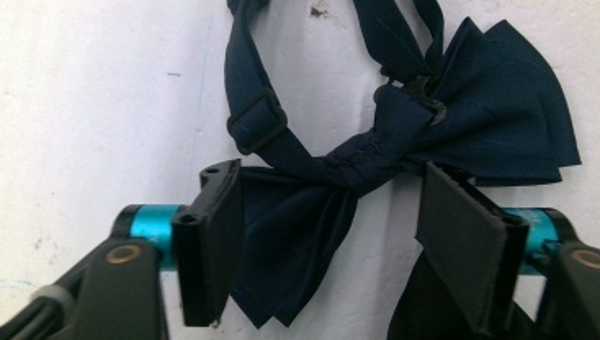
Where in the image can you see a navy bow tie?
(476, 129)

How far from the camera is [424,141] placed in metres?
0.099

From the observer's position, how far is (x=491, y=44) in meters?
0.104

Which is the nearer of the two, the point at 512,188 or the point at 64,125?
the point at 512,188

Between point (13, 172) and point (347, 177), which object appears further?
point (13, 172)

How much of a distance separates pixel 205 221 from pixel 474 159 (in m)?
0.075

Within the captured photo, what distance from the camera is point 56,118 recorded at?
13.8 centimetres

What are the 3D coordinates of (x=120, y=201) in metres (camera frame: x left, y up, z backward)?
(0.067, -0.012, -0.131)

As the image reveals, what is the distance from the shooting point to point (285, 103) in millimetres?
123

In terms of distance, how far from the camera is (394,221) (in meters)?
0.115

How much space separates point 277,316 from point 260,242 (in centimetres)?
2.5

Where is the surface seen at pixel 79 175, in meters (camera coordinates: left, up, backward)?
(0.085, -0.002, -0.135)

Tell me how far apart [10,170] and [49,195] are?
0.070 ft

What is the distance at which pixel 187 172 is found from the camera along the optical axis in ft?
0.418

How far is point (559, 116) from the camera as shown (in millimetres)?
99

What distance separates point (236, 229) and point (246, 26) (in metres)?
0.063

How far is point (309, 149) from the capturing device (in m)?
0.121

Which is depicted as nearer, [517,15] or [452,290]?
[452,290]
